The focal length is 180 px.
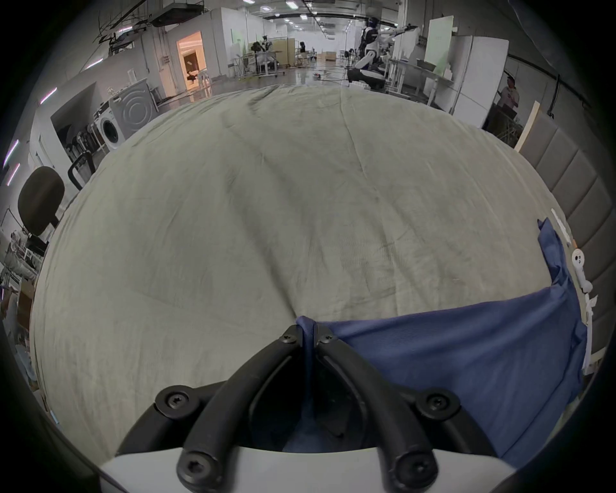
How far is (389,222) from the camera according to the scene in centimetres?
17.5

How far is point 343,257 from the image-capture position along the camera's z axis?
154 millimetres

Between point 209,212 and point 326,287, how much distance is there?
145 millimetres

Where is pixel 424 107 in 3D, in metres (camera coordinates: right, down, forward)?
(0.461, -0.553, 0.481)

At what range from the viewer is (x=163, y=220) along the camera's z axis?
0.564 feet

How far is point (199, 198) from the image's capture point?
189 millimetres

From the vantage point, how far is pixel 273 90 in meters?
0.488

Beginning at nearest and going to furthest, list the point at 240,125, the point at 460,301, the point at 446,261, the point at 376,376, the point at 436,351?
the point at 376,376 → the point at 436,351 → the point at 460,301 → the point at 446,261 → the point at 240,125

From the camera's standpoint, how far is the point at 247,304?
0.131m

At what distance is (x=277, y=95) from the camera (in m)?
0.444

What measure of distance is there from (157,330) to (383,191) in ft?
0.898

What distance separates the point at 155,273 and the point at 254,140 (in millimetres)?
244

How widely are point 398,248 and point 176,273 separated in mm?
210

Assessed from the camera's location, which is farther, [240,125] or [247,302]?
[240,125]

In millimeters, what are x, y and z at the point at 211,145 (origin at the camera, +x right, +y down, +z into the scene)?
(-169, -178, 259)

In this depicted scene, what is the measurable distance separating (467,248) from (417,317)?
0.121 m

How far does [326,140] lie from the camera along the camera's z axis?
10.24 inches

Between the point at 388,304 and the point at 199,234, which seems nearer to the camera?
the point at 388,304

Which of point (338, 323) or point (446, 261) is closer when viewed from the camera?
point (338, 323)

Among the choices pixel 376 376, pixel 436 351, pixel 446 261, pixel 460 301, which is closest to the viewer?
pixel 376 376

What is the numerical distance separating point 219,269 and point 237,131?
0.924ft

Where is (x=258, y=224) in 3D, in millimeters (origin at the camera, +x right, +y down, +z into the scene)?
(-48, -22, 169)

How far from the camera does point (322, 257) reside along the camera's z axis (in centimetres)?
15.4
